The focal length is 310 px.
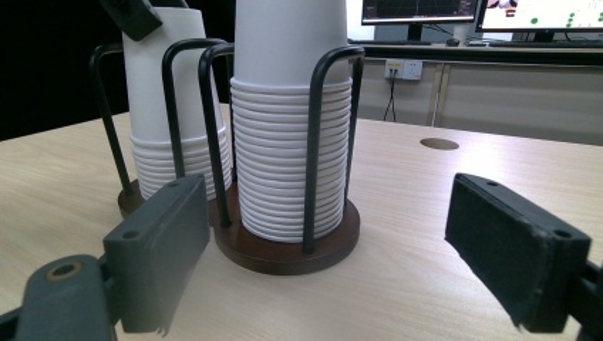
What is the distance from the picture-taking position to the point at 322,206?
0.195m

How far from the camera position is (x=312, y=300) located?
6.71 inches

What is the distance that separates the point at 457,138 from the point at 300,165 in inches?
13.69

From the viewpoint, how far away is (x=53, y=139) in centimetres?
43.3

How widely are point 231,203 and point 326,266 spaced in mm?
94

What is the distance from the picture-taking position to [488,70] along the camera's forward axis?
139.5 centimetres

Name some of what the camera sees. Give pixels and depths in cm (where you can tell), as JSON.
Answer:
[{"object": "holder", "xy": [285, 252], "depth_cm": 19.1}, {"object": "monitor", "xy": [420, 7]}]

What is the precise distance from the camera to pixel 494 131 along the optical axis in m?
1.477

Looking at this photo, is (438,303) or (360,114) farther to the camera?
(360,114)

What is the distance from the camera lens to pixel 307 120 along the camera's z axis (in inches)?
6.62

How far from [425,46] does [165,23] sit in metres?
1.546

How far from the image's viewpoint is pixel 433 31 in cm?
182.0

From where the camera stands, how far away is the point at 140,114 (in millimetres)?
216

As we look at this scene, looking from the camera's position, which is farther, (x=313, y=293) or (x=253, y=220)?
(x=253, y=220)

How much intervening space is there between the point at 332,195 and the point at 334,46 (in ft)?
0.292

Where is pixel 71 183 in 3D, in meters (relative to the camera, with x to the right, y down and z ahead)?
(-0.229, 0.014, 0.306)

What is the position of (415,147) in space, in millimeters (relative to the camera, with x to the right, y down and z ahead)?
(151, -30, 406)

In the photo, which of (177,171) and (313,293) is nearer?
(313,293)
